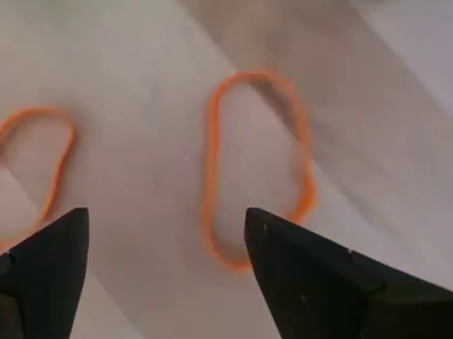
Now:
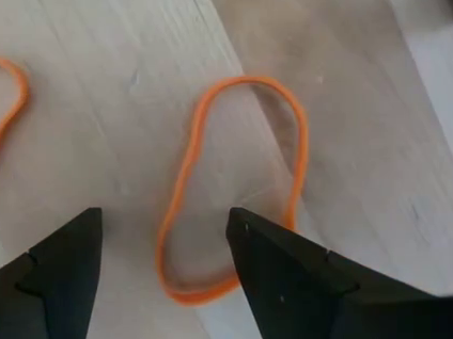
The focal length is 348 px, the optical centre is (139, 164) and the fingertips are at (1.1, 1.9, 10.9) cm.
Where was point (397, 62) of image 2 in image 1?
[361, 33]
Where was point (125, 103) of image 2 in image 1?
[151, 120]
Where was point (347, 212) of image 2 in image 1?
[360, 164]
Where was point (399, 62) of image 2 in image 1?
[361, 33]
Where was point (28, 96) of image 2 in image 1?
[76, 134]
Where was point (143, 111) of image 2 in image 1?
[165, 122]
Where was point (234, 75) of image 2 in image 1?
[230, 75]
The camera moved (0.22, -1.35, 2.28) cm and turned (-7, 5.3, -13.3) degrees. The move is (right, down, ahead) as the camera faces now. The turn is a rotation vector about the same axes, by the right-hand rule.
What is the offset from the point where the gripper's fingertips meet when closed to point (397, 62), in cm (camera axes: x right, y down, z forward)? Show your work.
In image 1: (361, 33)
Lens distortion: small
Corrected for the turn = (361, 33) rotated by (7, -5.3, 13.3) degrees = (355, 43)
Parallax in x = 355 - 397 = -42 px
Pixels from centre = 355 - 139 = 216 px
Depth = (focal length · move right - pixels from centre · move ahead) / parallax = (348 · 0.22 - 216 · 2.28) / (-42) = (76.56 - 492.48) / (-42) = -415.92 / (-42) = 9.9 cm
Right of the camera = (x - centre x) · depth / focal length = (397 - 139) · 9.9 / 348 = 7.3 cm
Down from the camera = (y - centre y) · depth / focal length = (62 - 164) · 9.9 / 348 = -2.9 cm
From the fingertips = (right, down, depth) - fingertips = (7.3, -2.9, 9.9) - (1.1, 1.9, 10.9) = (6.2, -4.8, -1.0) cm
Is that point where the fingertips would close? no
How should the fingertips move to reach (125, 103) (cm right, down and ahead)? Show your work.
In image 1: (151, 120)
Lens distortion: small
Corrected for the turn = (151, 120) rotated by (7, -5.3, 13.3) degrees = (134, 77)
Parallax in y = 77 - 103 = -26 px
Pixels from centre = 77 - 164 = -87 px
Depth = (focal length · move down - pixels from centre · move ahead) / parallax = (348 · (-1.35) - (-87) · 2.28) / (-26) = (-469.8 - (-198.36)) / (-26) = -271.44 / (-26) = 10.4 cm
Right of the camera = (x - centre x) · depth / focal length = (125 - 139) · 10.4 / 348 = -0.4 cm
Down from the camera = (y - centre y) · depth / focal length = (103 - 164) · 10.4 / 348 = -1.8 cm
From the fingertips = (right, down, depth) - fingertips = (-0.4, -1.8, 10.4) - (1.1, 1.9, 10.9) = (-1.5, -3.7, -0.5) cm
Is that point where the fingertips would close? no
